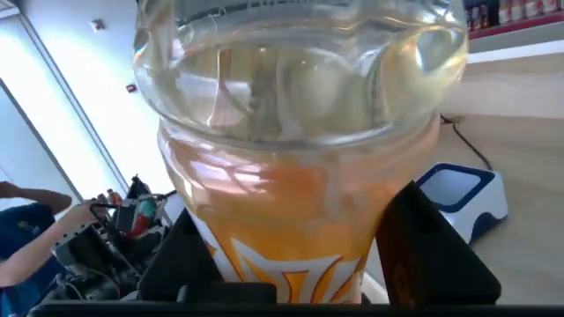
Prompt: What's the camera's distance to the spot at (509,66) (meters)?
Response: 0.582m.

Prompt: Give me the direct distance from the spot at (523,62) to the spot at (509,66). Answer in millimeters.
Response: I get 25mm.

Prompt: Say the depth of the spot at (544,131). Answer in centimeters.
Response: Estimated at 52.8cm.

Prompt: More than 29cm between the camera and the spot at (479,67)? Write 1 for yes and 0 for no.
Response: 1

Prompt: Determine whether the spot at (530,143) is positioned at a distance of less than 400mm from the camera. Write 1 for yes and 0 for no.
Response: 0

